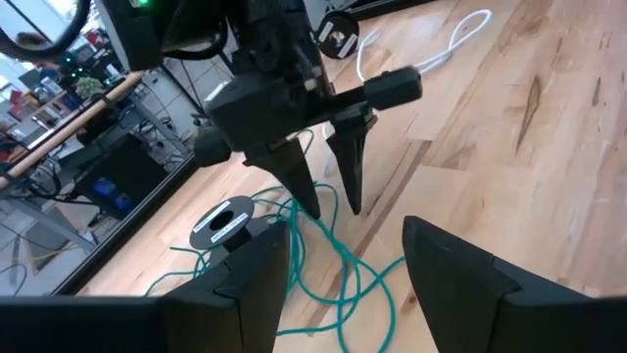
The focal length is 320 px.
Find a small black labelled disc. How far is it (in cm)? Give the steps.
Position in the image: (338, 29)
Edge pixels: (319, 26), (356, 43)
Apparent size = √((356 − 319)² + (43 − 26)²) = 41 px
True size ≈ 6.5 cm
Depth = focal length × true size ÷ apparent size = 320 × 6.5 ÷ 41 = 50.7 cm
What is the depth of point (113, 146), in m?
2.223
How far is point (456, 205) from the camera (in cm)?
23.2
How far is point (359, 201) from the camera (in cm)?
25.5
